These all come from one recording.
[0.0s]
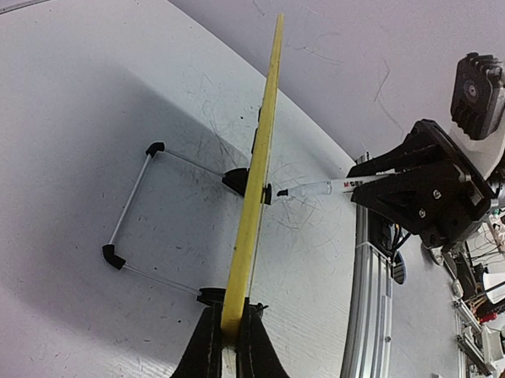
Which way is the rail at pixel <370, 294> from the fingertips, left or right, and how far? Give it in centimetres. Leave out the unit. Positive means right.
23.1
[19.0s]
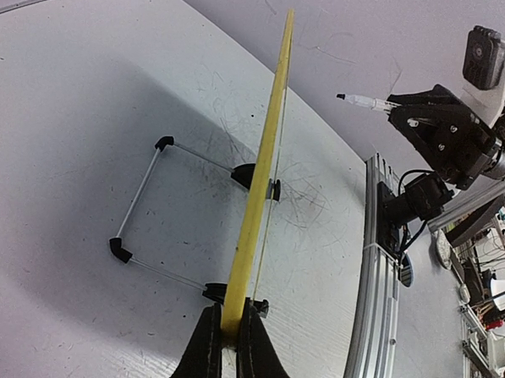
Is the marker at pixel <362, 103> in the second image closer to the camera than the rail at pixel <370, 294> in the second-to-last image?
yes
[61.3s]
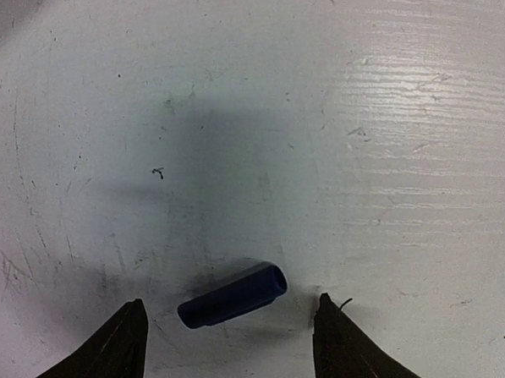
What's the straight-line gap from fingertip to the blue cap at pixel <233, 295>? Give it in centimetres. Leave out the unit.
0.8
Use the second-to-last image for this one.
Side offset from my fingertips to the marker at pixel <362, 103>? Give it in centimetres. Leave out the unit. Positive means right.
11.0
